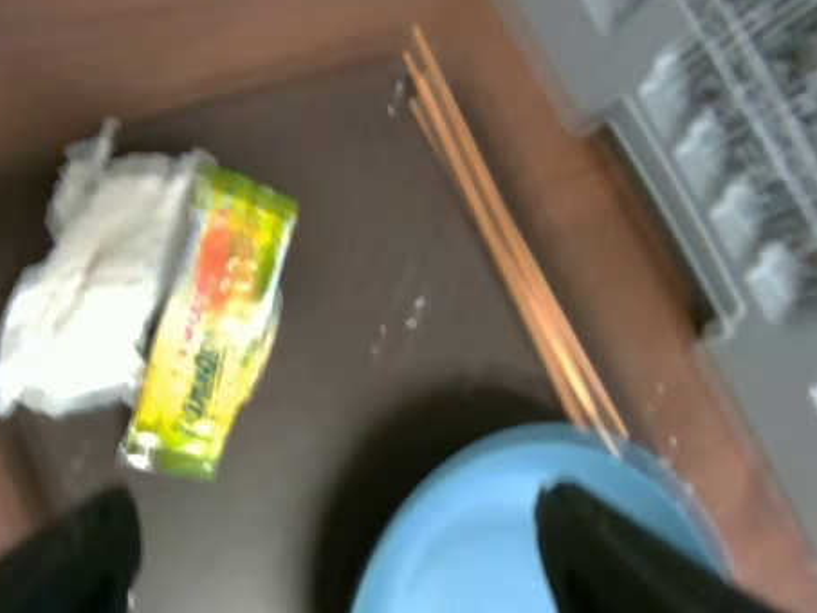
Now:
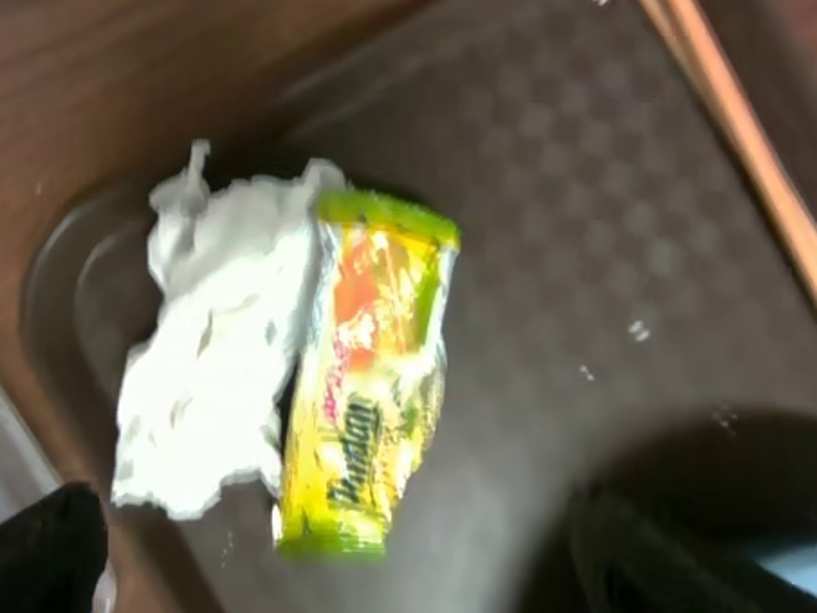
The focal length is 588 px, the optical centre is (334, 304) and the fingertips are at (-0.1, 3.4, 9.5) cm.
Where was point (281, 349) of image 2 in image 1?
[154, 285]
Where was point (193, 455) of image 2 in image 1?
[69, 360]
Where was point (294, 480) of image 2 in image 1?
[147, 404]
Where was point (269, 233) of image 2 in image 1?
[156, 193]
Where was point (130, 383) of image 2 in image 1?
[19, 294]
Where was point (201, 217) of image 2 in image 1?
[104, 170]
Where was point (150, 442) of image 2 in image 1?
[30, 345]
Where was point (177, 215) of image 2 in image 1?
[86, 165]
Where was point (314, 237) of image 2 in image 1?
[191, 200]
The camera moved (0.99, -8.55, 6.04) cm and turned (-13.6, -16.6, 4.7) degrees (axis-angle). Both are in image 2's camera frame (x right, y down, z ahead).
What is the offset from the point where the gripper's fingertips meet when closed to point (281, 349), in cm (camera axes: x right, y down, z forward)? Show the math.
Same point in image 1: (154, 285)
Lens distortion: small
Without the rotation = (154, 285) rotated by (13.6, 16.6, -4.7) degrees = (321, 153)
Shift in y = 153 − 349 = -196 px
Pixels from centre = 153 − 304 = -151 px
Depth = (focal length × move down − pixels from centre × move ahead) / shift = (588 × (-8.55) − (-151) × 6.04) / (-196) = (-5027.4 − (-912.04)) / (-196) = -4115.36 / (-196) = 21.0 cm
Right of the camera = (x − centre x) × depth / focal length = (281 − 334) × 21.0 / 588 = -1.9 cm
Down from the camera = (y − centre y) × depth / focal length = (349 − 304) × 21.0 / 588 = 1.6 cm
Offset = (right, down, depth) − fingertips = (-1.9, 1.6, 21.0) − (-0.1, 3.4, 9.5) = (-1.8, -1.8, 11.5) cm
Would closing now pinch that exact spot? no
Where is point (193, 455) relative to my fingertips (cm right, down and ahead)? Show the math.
Same point in image 1: (69, 360)
Lens distortion: small
Without the rotation = (69, 360) rotated by (13.6, 16.6, -4.7) degrees = (254, 233)
Shift in y = 233 − 455 = -222 px
Pixels from centre = 233 − 304 = -71 px
Depth = (focal length × move down − pixels from centre × move ahead) / shift = (588 × (-8.55) − (-71) × 6.04) / (-222) = (-5027.4 − (-428.84)) / (-222) = -4598.56 / (-222) = 20.7 cm
Right of the camera = (x − centre x) × depth / focal length = (193 − 334) × 20.7 / 588 = -5.0 cm
Down from the camera = (y − centre y) × depth / focal length = (455 − 304) × 20.7 / 588 = 5.3 cm
Offset = (right, down, depth) − fingertips = (-5.0, 5.3, 20.7) − (-0.1, 3.4, 9.5) = (-4.9, 1.9, 11.2) cm
Would closing now pinch that exact spot? no
